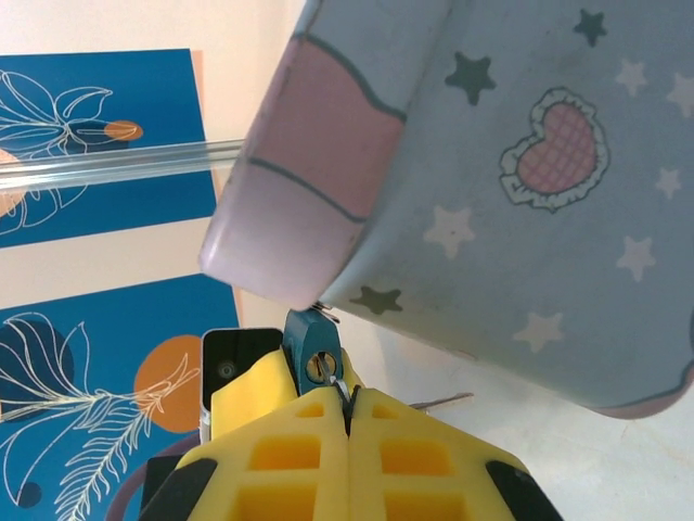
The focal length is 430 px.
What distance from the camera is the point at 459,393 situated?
0.272m

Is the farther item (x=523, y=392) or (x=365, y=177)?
(x=523, y=392)

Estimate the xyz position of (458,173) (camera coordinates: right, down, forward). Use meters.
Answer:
(0.021, -0.016, 0.080)

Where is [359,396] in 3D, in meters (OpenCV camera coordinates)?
(0.003, 0.027, 0.086)

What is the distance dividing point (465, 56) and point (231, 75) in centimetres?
67.4

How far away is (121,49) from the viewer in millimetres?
570

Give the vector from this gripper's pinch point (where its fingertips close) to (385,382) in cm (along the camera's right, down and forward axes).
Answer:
(3.9, 8.7, 32.6)

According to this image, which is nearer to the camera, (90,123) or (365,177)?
(365,177)

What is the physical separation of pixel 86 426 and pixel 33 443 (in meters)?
0.077

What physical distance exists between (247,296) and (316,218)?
0.747 meters

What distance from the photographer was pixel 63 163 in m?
0.765

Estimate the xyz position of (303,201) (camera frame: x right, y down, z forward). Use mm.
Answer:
(-7, -10, 75)

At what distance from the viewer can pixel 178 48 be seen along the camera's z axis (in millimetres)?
590

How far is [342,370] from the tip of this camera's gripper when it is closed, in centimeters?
2.6

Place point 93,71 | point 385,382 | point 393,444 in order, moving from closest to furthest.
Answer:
point 393,444 < point 385,382 < point 93,71

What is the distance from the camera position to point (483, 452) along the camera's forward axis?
0.217 feet

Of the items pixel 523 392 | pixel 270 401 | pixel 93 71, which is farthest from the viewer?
pixel 93 71

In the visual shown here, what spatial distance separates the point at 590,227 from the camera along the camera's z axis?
0.085 metres

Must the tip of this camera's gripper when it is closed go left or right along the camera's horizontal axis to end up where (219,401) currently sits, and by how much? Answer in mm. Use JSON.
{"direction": "left", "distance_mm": 39}

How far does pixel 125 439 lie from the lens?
69.3 cm

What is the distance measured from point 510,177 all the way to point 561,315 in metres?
0.032

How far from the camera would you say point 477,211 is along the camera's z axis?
3.20 inches

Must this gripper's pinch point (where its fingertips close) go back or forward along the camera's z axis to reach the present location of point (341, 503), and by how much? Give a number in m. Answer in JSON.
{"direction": "back", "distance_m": 0.039}

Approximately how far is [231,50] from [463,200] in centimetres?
64.0

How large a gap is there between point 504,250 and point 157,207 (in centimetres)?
82.9

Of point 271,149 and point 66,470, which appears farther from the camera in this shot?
point 66,470

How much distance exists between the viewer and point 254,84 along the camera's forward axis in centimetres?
70.0
